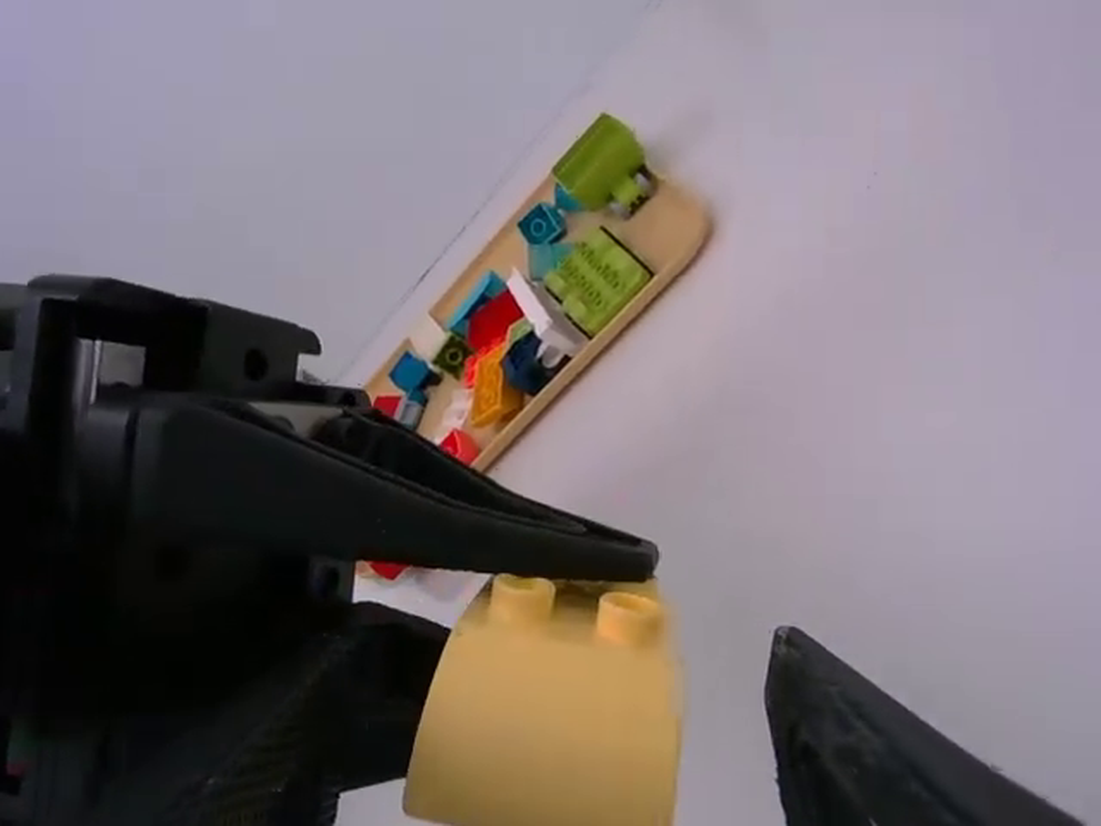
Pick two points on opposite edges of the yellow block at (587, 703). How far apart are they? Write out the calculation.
Actual size ~ 3.1 cm
Edge pixels: (429, 698), (682, 707)
Size in the image = sqrt((682 - 429)**2 + (707 - 698)**2) = 253 px
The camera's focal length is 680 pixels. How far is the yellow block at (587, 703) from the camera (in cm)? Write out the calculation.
Distance from the camera = focal length * actual size / size in the image = 680 * 3.1 / 253 = 8.3 cm
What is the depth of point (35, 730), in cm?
10.1
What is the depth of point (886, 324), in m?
0.31
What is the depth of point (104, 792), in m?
0.10
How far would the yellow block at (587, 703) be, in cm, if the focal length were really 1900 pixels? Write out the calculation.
Distance from the camera = focal length * actual size / size in the image = 1900 * 3.1 / 253 = 23.3 cm
